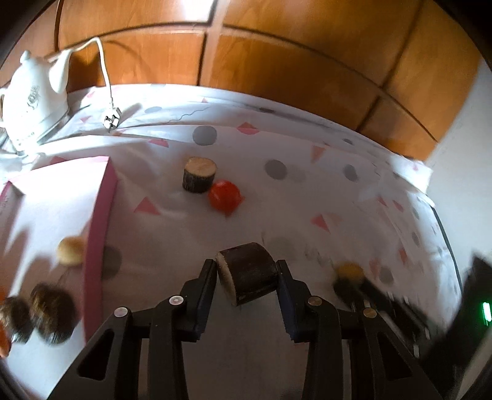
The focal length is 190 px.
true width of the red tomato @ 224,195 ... 30 millimetres.
